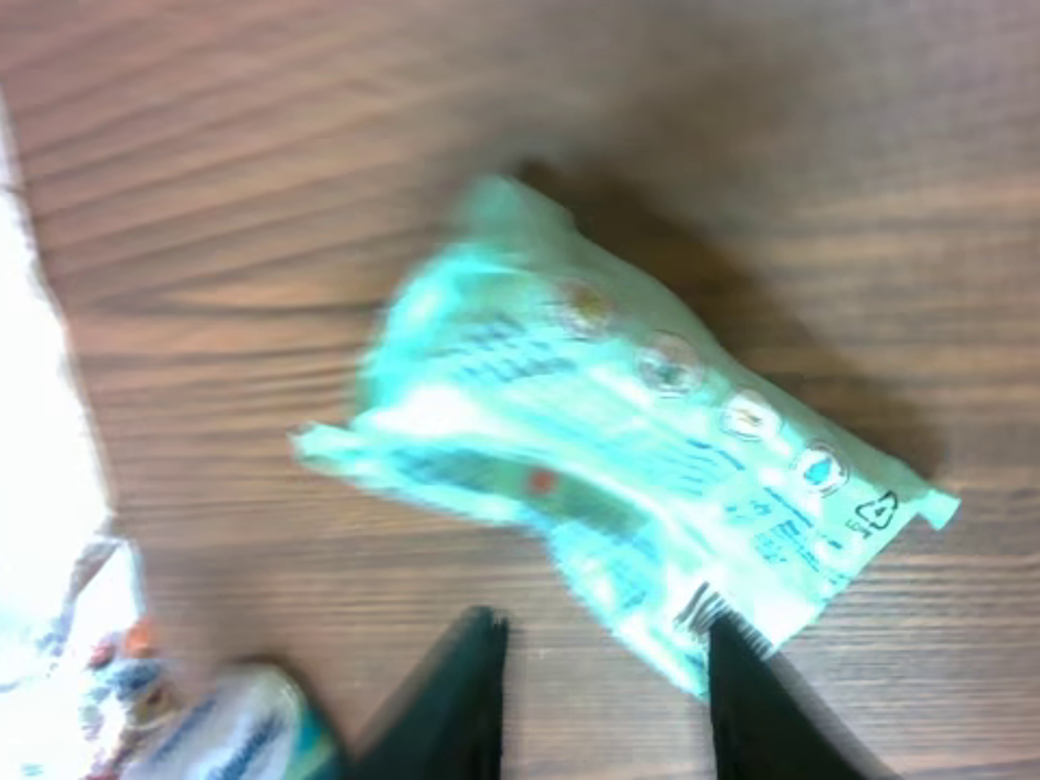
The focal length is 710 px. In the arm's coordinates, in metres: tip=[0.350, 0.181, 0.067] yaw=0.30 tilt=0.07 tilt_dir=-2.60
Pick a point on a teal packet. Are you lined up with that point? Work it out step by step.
Teal packet: pixel (612, 466)
Going straight down, the gripper lands at: (642, 464)
Offset right in the picture ≈ -0.006 m
Offset up in the picture ≈ -0.001 m
Picture right, in the arm's axes = (cos(yaw), sin(yaw)) = (cos(0.30), sin(0.30)) = (0.955, 0.296)
Picture up, in the arm's axes = (-sin(yaw), cos(yaw)) = (-0.296, 0.955)
Move = offset right × picture right + offset up × picture up = -0.006 × (0.955, 0.296) + (-0.001) × (-0.296, 0.955) = (-0.005, -0.003) m
Target = tip + move = (0.350, 0.181) + (-0.005, -0.003) = (0.345, 0.178) m
Length of the move = √((-0.005)² + (-0.003)²) = 0.006 m
Lined up (within 0.02 m)? 0.006 < 0.02, so yes
